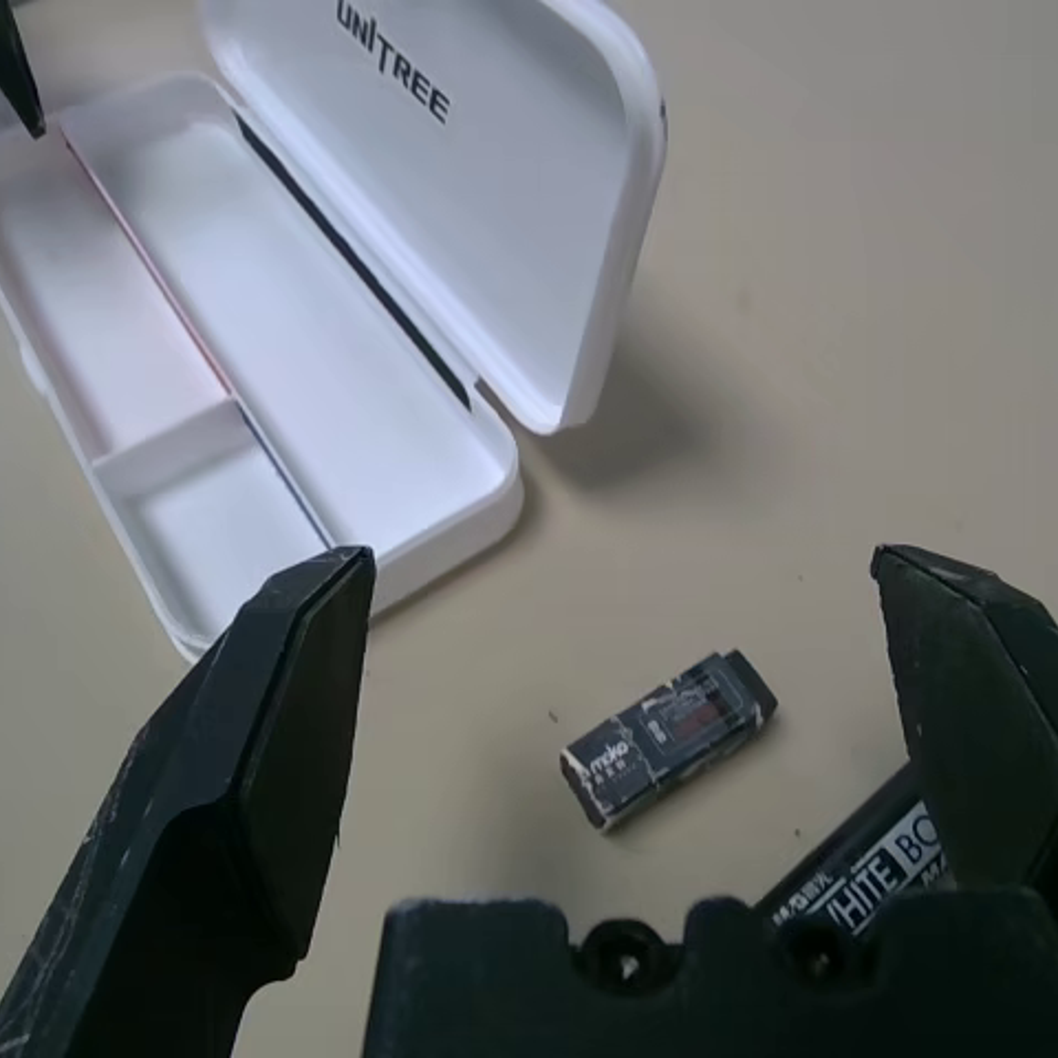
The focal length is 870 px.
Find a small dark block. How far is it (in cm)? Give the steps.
Location: (666, 732)
Edge pixels: (576, 795), (757, 677)
Size in pixels = √((757 − 576)² + (795 − 677)²) = 216 px
Real size ≈ 4.3 cm
Distance = focal length × real size / size in pixels = 870 × 4.3 / 216 = 17.3 cm
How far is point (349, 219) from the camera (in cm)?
23.6
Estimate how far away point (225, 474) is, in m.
0.202
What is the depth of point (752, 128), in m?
0.274
